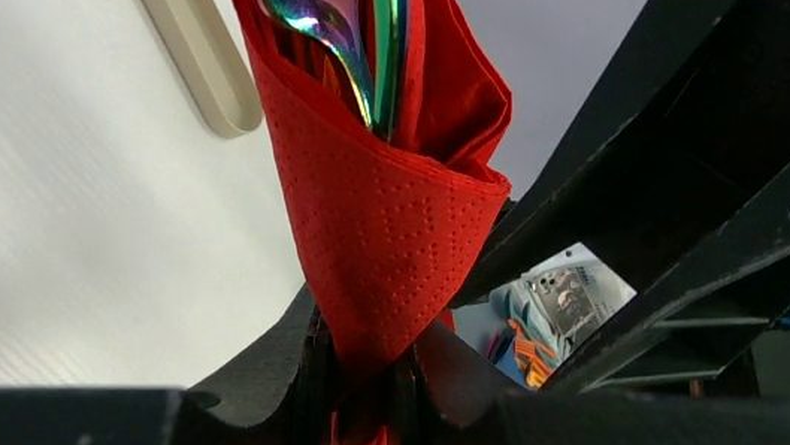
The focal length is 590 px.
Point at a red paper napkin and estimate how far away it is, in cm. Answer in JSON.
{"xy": [390, 220], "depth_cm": 8.4}
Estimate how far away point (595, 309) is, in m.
1.041
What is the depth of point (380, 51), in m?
0.084
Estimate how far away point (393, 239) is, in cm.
8.6
